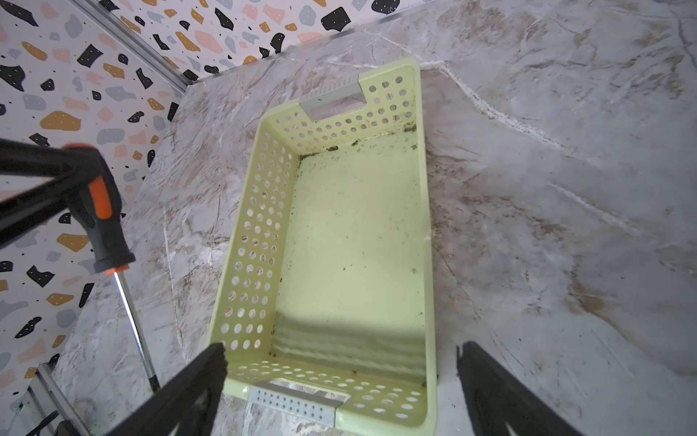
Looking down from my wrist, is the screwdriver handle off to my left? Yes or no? yes
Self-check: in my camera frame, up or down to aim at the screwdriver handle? As shown by the wrist cam, the gripper reaches the screwdriver handle in aim by moving up.
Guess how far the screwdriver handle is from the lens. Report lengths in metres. The screwdriver handle lies at roughly 0.185 m from the camera.
